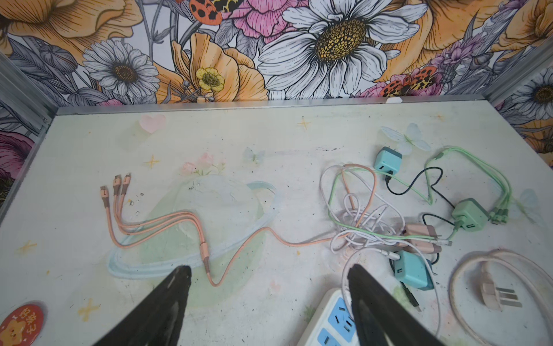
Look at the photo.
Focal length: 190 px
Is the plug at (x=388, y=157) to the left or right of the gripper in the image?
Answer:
right
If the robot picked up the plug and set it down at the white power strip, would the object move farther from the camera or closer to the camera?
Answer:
closer
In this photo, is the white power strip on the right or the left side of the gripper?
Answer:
right
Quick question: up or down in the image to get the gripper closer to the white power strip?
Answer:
down
